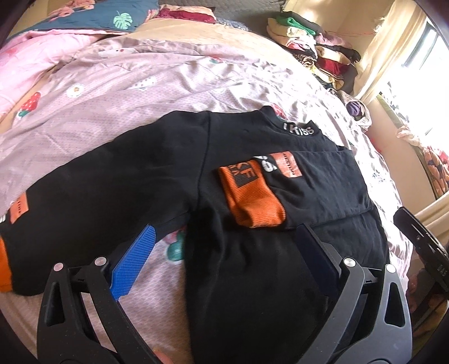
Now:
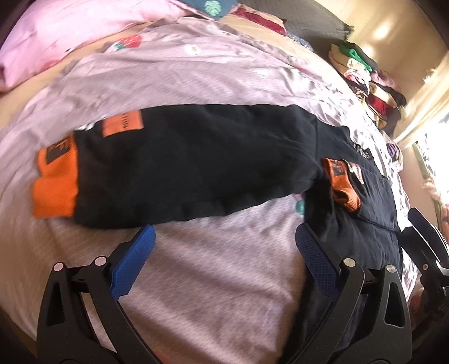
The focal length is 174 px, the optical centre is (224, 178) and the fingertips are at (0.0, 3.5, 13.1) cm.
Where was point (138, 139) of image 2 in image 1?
[28, 221]
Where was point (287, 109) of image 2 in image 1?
[156, 124]
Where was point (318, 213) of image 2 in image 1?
[199, 255]
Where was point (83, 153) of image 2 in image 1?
[6, 243]
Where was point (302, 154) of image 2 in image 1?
[166, 183]
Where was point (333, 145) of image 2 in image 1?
[243, 140]
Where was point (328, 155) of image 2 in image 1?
[230, 159]
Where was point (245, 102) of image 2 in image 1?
[111, 136]
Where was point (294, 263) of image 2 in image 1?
[168, 318]
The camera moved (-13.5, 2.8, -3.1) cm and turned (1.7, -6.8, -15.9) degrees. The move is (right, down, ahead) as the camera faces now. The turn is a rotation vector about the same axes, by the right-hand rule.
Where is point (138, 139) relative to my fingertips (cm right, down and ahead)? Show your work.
Match in image 1: (28, 221)
Lens distortion: too large to triangulate
Depth ≈ 14.6 cm
Right of the camera ≈ -8.1 cm
Down from the camera ≈ -3.7 cm
From the fingertips = (right, down, depth) − fingertips = (-8.1, -3.7, 14.6) − (0.0, 3.5, 13.1) = (-8.1, -7.2, 1.5) cm
Between the fingers? no
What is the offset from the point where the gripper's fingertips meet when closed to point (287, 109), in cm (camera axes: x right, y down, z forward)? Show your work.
Match in image 1: (156, 124)
Lens distortion: too large to triangulate
Depth ≈ 23.4 cm
Right of the camera ≈ 9.6 cm
Down from the camera ≈ -10.5 cm
From the fingertips = (right, down, depth) − fingertips = (9.6, -10.5, 23.4) − (0.0, 3.5, 13.1) = (9.6, -14.0, 10.3) cm
Between the fingers? no
